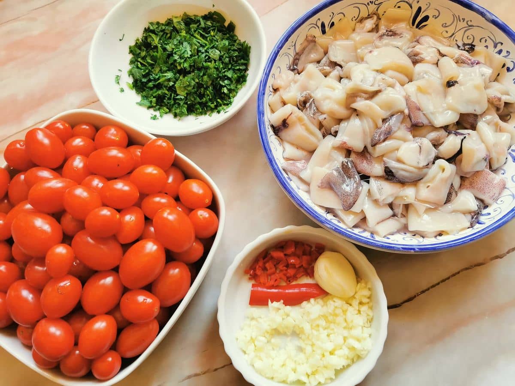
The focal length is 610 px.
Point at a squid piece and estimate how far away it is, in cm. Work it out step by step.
Position in the image: (295, 128)
Opposite edges: (274, 113), (317, 144)
Size in the image = √((317 - 274)² + (144 - 113)²) = 53 px
Actual size ≈ 3.2 cm
Distance = focal length · actual size / size in the image = 610 · 3.2 / 53 = 36.8 cm
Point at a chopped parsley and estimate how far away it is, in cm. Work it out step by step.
Position in the image: (188, 64)
Opposite edges: (131, 76), (249, 53)
Size in the image = √((249 - 131)² + (76 - 53)²) = 120 px
Actual size ≈ 7.9 cm
Distance = focal length · actual size / size in the image = 610 · 7.9 / 120 = 40.2 cm
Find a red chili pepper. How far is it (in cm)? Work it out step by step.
Position in the image: (285, 294)
Opposite edges: (250, 296), (324, 291)
Size in the image = √((324 - 250)² + (296 - 291)²) = 74 px
Actual size ≈ 4.4 cm
Distance = focal length · actual size / size in the image = 610 · 4.4 / 74 = 36.3 cm
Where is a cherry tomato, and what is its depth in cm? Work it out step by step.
Position in the image: (142, 263)
Opposite edges: (124, 285), (159, 242)
Size in the image = √((159 - 124)² + (285 - 242)²) = 55 px
Actual size ≈ 2.9 cm
Distance = focal length · actual size / size in the image = 610 · 2.9 / 55 = 32.2 cm
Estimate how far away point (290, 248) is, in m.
0.371
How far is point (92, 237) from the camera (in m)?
0.321
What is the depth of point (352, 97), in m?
0.358
